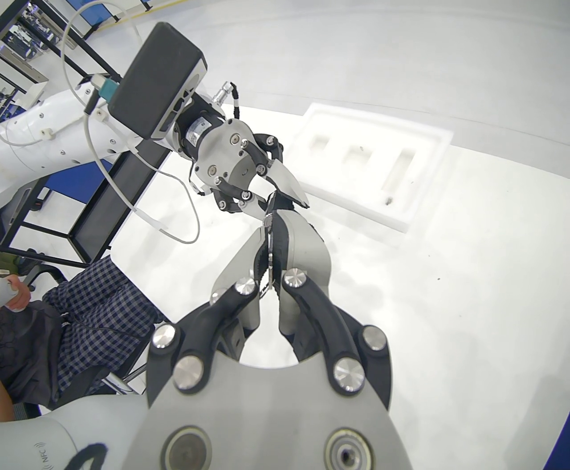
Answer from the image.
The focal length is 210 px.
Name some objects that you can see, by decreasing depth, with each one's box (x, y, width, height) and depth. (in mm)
- black chair: [14, 264, 141, 155], 504 mm
- white foam tray: [284, 103, 168, 129], 398 mm

